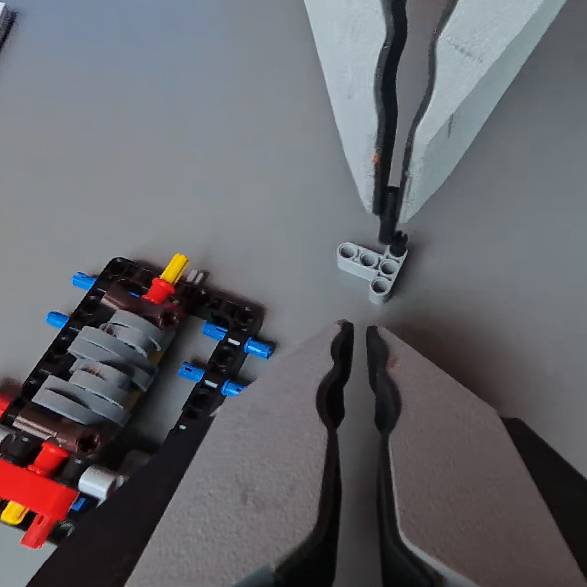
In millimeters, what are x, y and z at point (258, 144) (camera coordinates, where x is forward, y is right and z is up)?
(211, -11, 57)

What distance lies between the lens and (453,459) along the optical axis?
7.9 centimetres

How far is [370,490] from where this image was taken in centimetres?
14.2

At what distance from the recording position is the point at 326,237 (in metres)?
0.188

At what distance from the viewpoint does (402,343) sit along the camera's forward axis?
11.7 cm

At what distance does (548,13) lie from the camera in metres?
0.103

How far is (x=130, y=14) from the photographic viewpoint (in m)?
0.250

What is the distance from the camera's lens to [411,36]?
235 mm

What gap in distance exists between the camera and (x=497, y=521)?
65 mm

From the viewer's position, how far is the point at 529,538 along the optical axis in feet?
0.204
